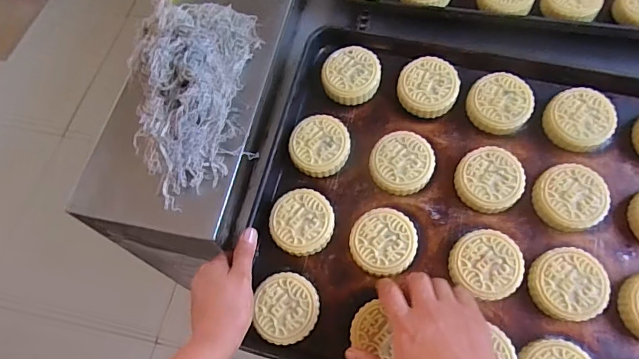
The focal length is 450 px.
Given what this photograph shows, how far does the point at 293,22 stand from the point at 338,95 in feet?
0.534

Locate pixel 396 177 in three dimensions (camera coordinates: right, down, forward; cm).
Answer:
(8.6, -0.3, 50.1)

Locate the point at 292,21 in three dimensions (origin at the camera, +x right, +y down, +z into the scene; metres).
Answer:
(-0.038, -0.226, 0.640)

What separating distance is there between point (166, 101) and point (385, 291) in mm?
302

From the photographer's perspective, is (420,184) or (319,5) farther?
(319,5)

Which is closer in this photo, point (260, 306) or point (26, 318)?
point (260, 306)

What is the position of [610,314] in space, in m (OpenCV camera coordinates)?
(0.296, 0.138, 0.456)

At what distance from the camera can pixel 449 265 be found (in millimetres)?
479

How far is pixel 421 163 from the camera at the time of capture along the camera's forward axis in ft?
1.652

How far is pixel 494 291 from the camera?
45.3cm

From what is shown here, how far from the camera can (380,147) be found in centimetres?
51.6

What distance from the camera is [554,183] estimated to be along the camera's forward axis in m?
0.485

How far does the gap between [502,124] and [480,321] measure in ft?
0.792

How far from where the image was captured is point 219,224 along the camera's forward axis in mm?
482

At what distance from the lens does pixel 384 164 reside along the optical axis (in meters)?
0.506

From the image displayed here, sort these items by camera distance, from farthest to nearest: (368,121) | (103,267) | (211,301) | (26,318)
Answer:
(103,267), (26,318), (368,121), (211,301)

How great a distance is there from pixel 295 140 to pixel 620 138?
1.230ft

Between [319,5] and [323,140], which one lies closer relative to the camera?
[323,140]

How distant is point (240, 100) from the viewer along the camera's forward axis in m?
0.533

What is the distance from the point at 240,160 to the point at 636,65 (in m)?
0.537

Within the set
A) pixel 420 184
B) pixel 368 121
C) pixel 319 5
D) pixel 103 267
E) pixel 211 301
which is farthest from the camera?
pixel 103 267

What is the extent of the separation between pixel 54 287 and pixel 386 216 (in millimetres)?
1524

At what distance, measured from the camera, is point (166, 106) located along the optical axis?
0.479 meters
